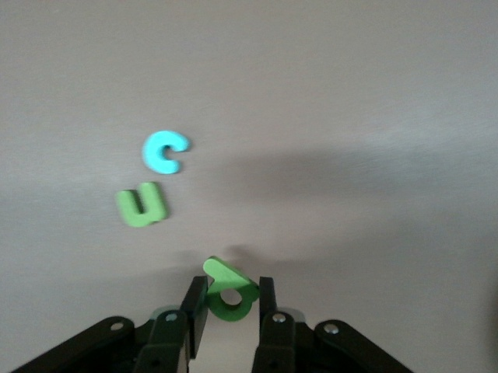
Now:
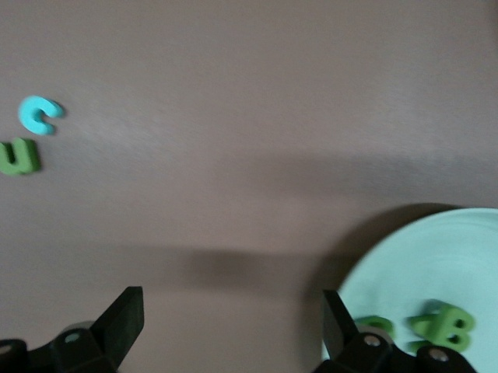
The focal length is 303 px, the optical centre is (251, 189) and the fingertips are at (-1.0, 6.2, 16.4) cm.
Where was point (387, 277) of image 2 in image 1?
out of view
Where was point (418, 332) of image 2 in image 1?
out of view
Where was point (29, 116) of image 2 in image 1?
[155, 156]
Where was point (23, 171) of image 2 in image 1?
[154, 219]
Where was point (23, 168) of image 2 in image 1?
[154, 215]
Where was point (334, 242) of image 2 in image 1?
out of view
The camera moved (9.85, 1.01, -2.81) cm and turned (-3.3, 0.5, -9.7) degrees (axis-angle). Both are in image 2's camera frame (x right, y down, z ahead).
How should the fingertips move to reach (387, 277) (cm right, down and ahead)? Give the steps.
In image 1: out of view, so can't triangulate
Depth ≈ 22.1 cm
Right of the camera = (x − centre x) × depth ÷ focal length = (387 − 251) × 22.1 ÷ 303 = 9.9 cm
Down from the camera = (y − centre y) × depth ÷ focal length = (277 − 189) × 22.1 ÷ 303 = 6.4 cm
From the fingertips = (right, down, depth) − fingertips = (9.9, 6.4, 22.1) − (-1.0, 6.2, 16.4) = (10.9, 0.2, 5.7) cm
Would the fingertips close on that exact spot? no
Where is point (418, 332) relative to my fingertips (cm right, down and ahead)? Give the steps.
In image 1: out of view, so can't triangulate
Depth ≈ 22.3 cm
Right of the camera = (x − centre x) × depth ÷ focal length = (418 − 251) × 22.3 ÷ 303 = 12.3 cm
Down from the camera = (y − centre y) × depth ÷ focal length = (332 − 189) × 22.3 ÷ 303 = 10.5 cm
From the fingertips = (right, down, depth) − fingertips = (12.3, 10.5, 22.3) − (-1.0, 6.2, 16.4) = (13.3, 4.3, 5.9) cm
Would the fingertips close on that exact spot? no
